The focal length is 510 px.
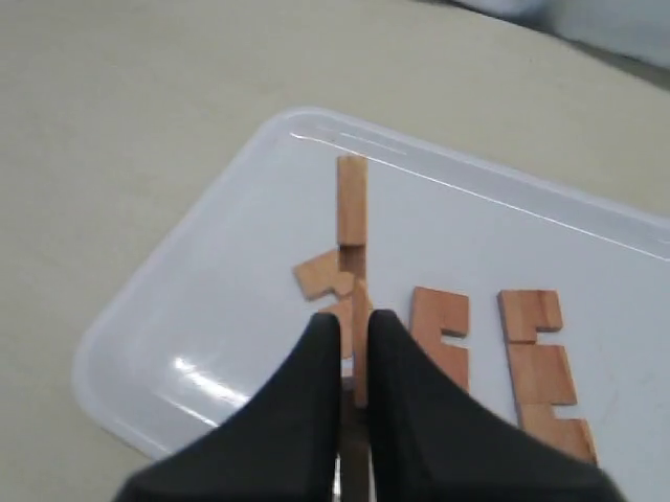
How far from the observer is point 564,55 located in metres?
0.35

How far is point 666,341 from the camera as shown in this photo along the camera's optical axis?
225mm

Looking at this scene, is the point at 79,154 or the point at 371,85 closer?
the point at 79,154

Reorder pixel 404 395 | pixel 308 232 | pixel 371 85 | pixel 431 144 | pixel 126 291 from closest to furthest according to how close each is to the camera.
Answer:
pixel 404 395 → pixel 126 291 → pixel 308 232 → pixel 431 144 → pixel 371 85

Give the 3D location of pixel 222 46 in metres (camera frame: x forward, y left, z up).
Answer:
(0.366, 0.079, 0.130)

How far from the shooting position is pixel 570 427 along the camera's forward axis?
202 millimetres

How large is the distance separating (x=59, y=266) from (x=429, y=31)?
11.09 inches

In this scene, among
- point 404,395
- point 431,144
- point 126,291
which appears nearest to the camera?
point 404,395

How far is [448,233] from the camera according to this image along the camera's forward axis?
0.861 ft

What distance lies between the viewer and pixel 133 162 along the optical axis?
302mm

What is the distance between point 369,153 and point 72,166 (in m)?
0.17

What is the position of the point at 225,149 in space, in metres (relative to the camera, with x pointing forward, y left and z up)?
(0.306, 0.064, 0.048)

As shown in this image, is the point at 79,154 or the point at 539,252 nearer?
the point at 539,252

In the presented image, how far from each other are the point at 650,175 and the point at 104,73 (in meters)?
0.34

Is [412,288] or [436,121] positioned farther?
[436,121]

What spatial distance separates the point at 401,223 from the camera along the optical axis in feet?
0.88

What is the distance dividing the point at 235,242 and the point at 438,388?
19.6 centimetres

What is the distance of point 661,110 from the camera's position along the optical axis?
314 millimetres

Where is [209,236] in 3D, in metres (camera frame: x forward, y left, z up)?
(0.266, 0.064, -0.003)

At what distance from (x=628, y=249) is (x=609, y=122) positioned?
0.308 ft

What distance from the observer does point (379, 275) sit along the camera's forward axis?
24.9cm

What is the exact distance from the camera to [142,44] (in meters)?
0.37

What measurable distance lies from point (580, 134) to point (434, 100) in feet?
0.29
